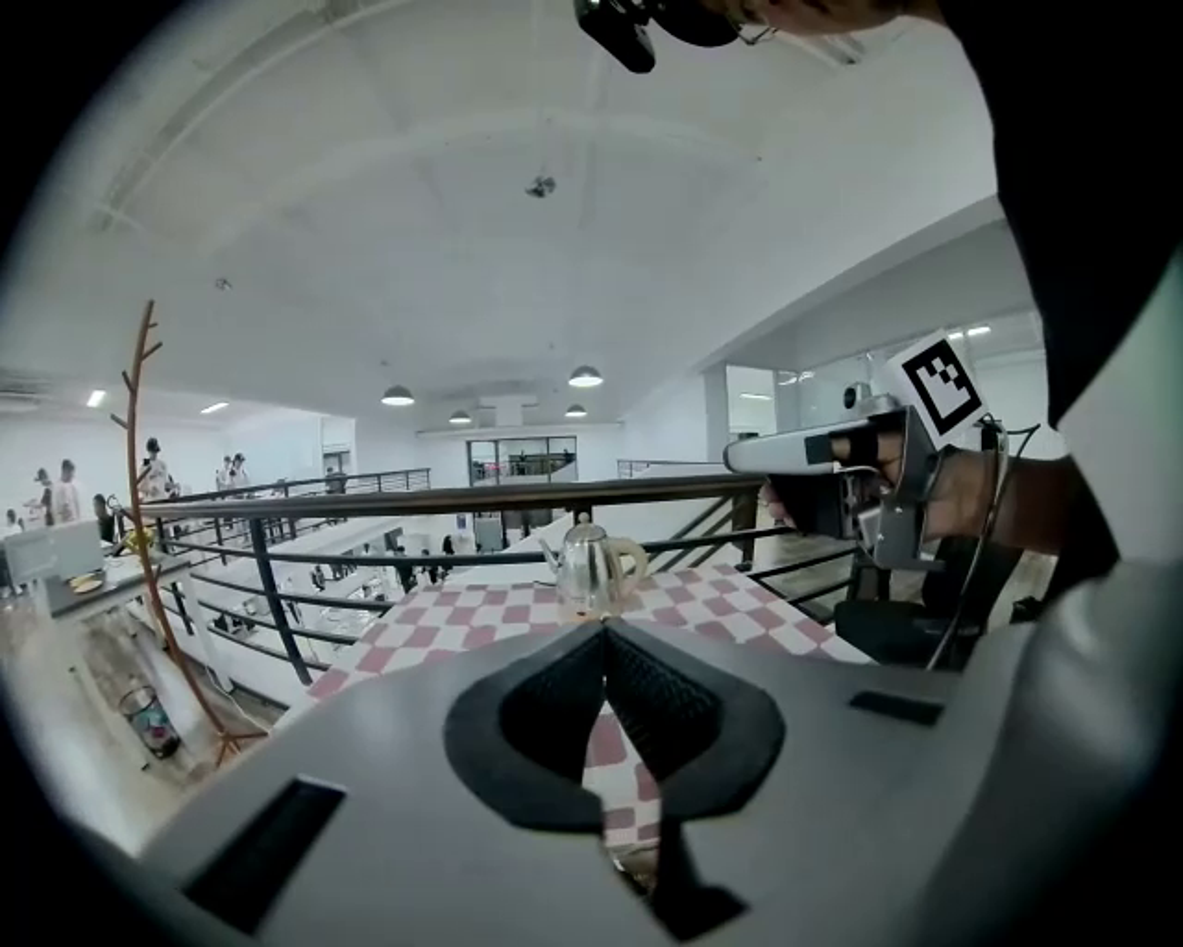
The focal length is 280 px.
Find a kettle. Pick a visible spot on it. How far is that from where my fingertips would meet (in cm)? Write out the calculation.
Where the fingertips would meet: pixel (614, 605), depth ≈ 11.0 cm
Kettle: pixel (594, 583), depth ≈ 58.2 cm
Ahead = object depth − fingertip depth = 58.2 − 11.0 = 47.2 cm
Right of the fingertips ≈ -1.1 cm
Down from the fingertips ≈ 17.6 cm
Total distance = √(ahead² + right² + down²) = √(47.2² + (-1.1)² + 17.6²) = 50.4 cm
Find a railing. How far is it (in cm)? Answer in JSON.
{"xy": [732, 491], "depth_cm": 92.9}
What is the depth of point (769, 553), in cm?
284.5
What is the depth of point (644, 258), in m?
2.913
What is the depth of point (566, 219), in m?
2.315
